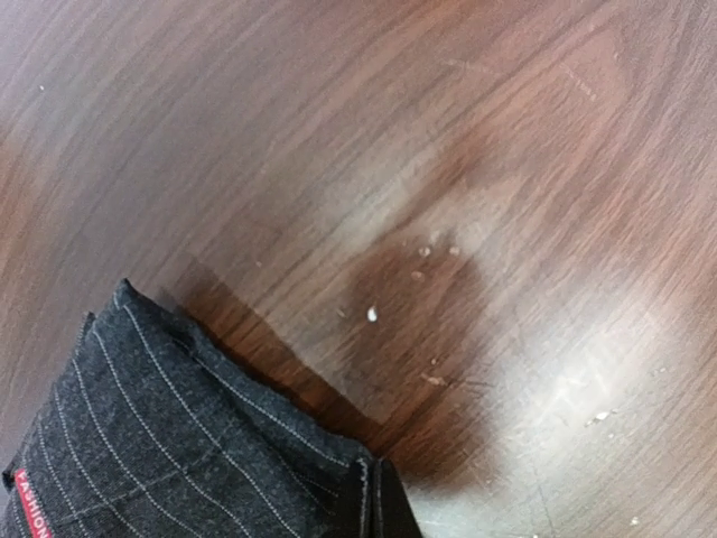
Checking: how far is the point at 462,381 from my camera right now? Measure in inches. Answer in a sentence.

The camera is separated from the point at 462,381 by 3.9 in.

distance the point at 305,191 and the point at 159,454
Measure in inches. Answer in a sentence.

A straight line from the point at 305,191 to the point at 159,454 would be 3.1 in long.

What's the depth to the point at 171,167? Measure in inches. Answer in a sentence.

The distance from the camera to the point at 171,167 comes out to 4.2 in.

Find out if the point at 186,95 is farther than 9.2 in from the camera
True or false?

False.

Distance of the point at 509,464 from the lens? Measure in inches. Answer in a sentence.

The distance between the lens and the point at 509,464 is 3.8 in.

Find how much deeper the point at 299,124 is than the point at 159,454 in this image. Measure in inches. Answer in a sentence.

The depth gap between the point at 159,454 and the farther point at 299,124 is 1.1 in.

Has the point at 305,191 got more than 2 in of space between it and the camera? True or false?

True.

